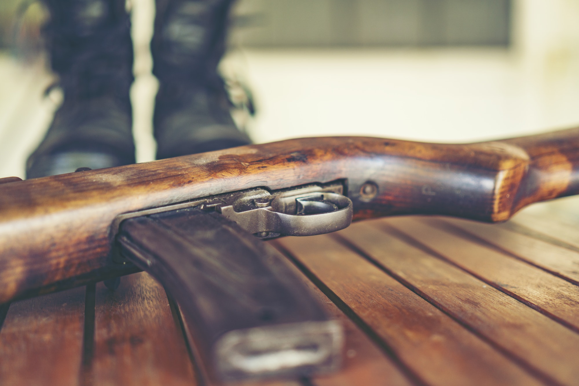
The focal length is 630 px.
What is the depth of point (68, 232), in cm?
36.2
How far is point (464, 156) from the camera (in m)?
0.47
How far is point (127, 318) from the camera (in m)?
0.38
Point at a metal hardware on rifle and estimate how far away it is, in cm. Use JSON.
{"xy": [271, 210], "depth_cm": 41.0}
